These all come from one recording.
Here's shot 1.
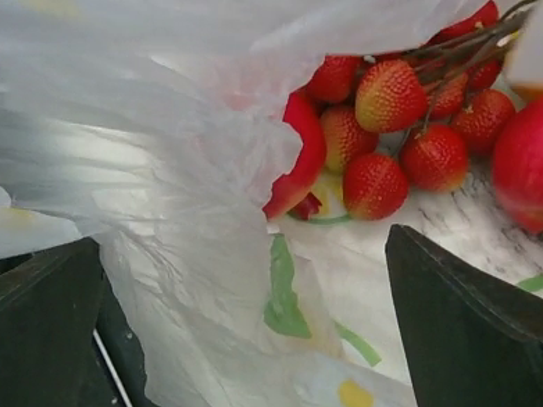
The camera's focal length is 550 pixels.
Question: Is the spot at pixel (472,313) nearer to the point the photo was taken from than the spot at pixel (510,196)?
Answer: Yes

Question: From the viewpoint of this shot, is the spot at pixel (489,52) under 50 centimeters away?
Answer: Yes

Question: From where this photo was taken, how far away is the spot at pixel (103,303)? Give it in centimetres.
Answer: 31.7

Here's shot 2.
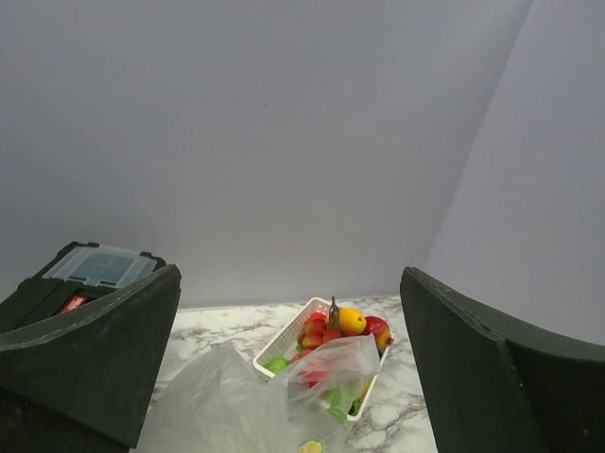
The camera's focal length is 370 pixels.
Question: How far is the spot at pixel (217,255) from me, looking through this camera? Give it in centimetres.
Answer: 85.7

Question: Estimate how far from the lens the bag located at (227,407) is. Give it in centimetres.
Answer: 41.2

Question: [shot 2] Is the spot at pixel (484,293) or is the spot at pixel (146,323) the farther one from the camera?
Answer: spot at pixel (484,293)

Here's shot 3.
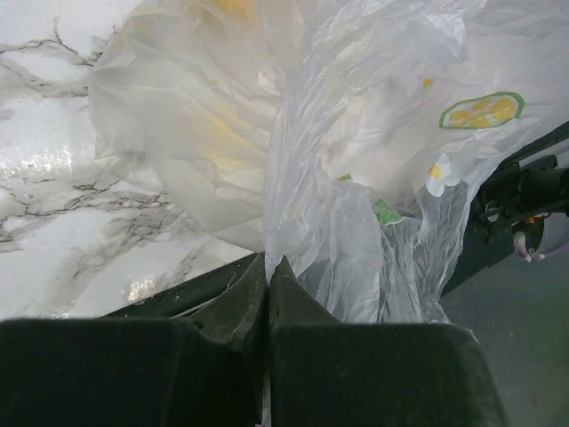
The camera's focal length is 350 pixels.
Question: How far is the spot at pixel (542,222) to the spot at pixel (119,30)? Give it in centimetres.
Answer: 63.8

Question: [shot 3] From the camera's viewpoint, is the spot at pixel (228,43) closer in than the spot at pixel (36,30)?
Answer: No

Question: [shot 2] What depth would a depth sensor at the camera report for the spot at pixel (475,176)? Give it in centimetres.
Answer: 100.4

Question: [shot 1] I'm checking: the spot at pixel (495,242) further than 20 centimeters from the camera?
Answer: Yes

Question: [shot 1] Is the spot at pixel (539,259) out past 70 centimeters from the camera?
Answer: No

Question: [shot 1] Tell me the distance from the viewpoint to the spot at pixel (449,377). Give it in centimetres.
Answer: 10.8

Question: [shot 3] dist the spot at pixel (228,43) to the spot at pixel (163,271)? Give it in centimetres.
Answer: 20.7

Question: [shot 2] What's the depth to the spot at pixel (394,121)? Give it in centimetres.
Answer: 87.7

